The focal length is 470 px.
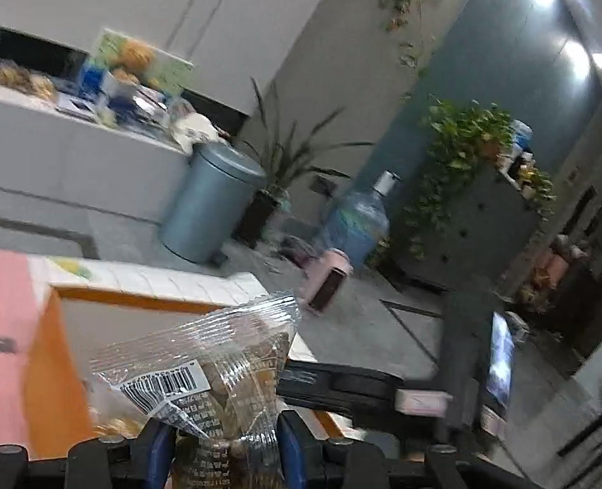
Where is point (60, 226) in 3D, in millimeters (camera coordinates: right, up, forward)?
(-725, 71, 1309)

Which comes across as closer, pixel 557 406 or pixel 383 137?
pixel 383 137

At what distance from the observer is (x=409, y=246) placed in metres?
2.713

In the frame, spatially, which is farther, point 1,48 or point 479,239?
point 479,239

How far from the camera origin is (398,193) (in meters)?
2.654

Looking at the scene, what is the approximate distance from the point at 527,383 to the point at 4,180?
3.171m

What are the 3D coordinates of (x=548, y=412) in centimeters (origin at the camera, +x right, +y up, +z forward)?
(166.8, -101.8, 266.2)

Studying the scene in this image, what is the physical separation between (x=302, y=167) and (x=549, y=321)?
3866 mm

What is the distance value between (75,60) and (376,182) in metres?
1.630

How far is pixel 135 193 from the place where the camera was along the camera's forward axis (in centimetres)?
156.2

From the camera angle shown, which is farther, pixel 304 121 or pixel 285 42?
pixel 304 121

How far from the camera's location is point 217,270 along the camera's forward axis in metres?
1.645

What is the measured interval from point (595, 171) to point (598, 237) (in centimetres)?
92.9

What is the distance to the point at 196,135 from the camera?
63.82 inches

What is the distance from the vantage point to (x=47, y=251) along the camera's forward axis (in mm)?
1169

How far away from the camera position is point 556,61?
2.780m

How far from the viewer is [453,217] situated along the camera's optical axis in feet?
8.627
